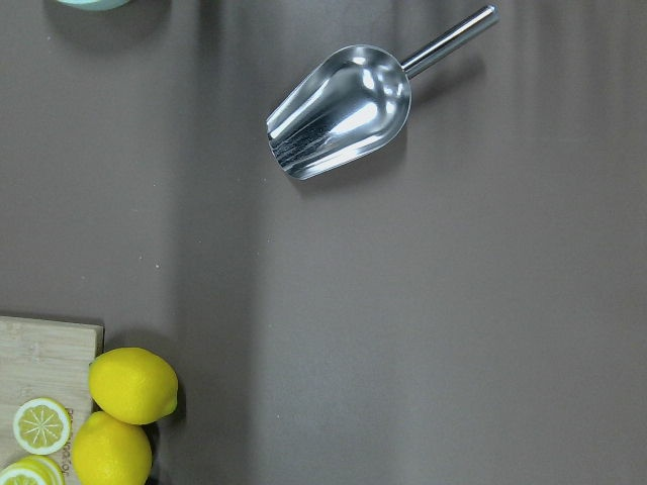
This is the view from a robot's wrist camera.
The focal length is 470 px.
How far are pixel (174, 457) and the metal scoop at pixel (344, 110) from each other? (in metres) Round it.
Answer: 0.40
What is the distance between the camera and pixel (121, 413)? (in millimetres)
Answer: 432
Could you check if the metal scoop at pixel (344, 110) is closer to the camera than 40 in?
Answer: yes
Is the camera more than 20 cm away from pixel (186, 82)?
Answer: yes
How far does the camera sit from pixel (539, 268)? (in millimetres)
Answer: 469
